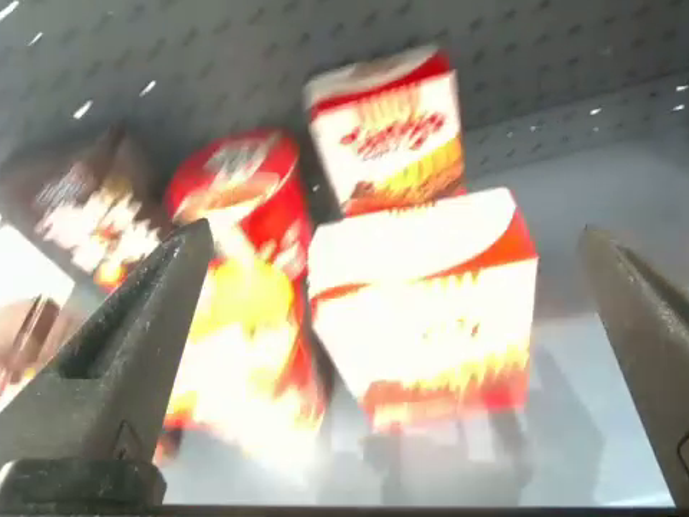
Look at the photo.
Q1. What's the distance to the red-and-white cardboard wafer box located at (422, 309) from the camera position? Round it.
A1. 21 centimetres

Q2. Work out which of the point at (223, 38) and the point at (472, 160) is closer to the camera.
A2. The point at (223, 38)

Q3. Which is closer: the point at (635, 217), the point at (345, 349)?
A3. The point at (345, 349)

